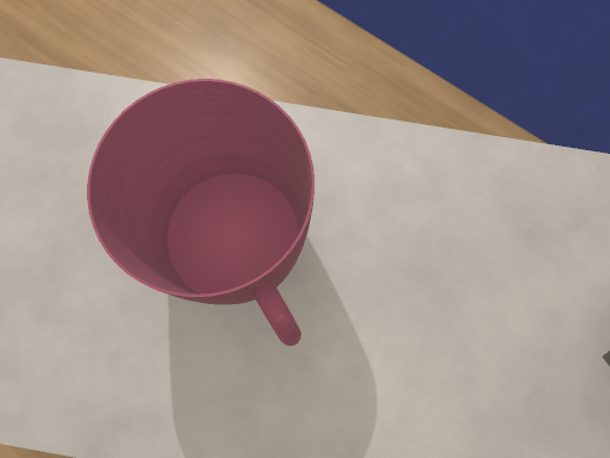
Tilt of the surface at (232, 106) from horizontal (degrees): 88°
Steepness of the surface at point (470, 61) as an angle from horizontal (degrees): 90°
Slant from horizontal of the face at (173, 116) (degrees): 88°
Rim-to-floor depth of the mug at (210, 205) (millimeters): 102 mm
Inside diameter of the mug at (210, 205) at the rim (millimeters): 87 mm
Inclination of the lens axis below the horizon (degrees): 78°
